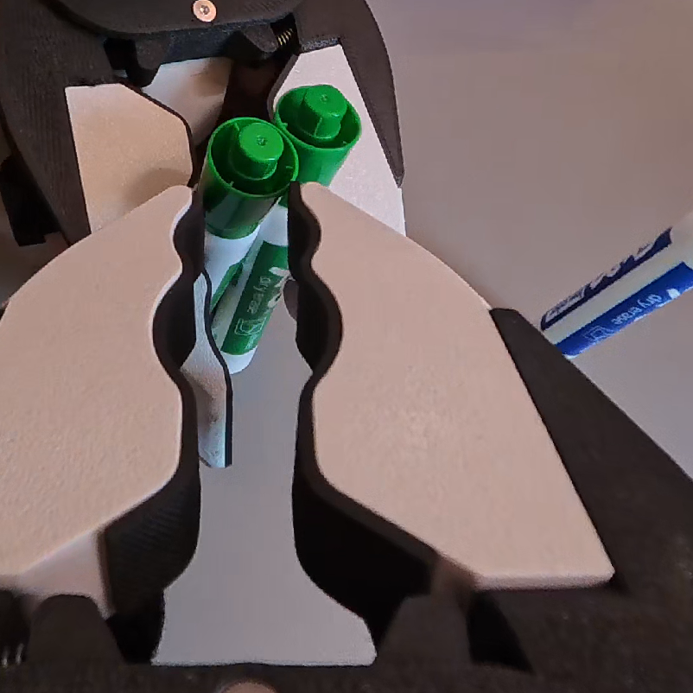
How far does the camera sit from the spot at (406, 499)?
The camera is 0.075 m from the spot at (406, 499).
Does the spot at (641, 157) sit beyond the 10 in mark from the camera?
Yes.
